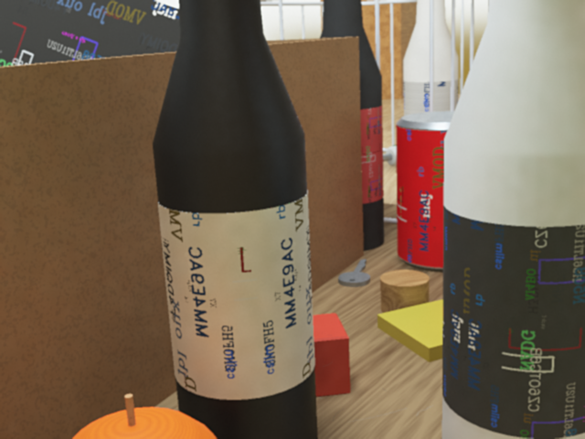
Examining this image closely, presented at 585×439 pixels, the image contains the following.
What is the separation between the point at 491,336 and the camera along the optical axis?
0.24 m

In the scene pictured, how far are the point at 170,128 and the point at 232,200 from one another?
3.5 cm

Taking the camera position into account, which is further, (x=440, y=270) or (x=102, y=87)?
(x=440, y=270)

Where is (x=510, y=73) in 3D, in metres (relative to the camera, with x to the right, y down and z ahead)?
(0.068, -0.046, 0.225)

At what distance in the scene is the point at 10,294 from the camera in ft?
0.90

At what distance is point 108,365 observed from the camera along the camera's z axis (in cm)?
32.4

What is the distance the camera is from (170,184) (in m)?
0.27

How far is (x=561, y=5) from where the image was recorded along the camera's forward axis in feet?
0.72

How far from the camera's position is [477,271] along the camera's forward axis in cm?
23.9

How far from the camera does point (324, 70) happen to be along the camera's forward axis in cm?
48.5

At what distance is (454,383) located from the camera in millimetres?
260

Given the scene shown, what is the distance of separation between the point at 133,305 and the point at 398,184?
0.860 ft

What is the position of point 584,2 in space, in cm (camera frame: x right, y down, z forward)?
(9.1, -6.8, 22.4)

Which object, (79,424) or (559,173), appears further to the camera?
(79,424)

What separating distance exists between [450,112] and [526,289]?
33.7cm

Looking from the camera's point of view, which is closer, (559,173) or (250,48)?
(559,173)

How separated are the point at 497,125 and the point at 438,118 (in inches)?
11.89
